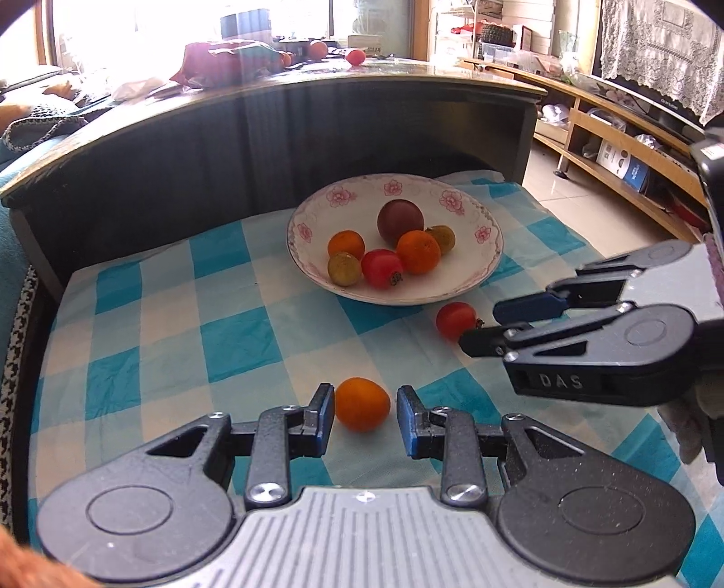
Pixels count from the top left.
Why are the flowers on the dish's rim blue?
They're pink, not blue.
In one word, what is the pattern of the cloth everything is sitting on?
Checkered
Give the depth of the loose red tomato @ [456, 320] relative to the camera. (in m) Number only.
0.216
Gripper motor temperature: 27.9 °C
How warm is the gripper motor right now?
27.9 °C
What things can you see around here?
Round fruits, a flowered dish, a cloth, robot grippers, shelves
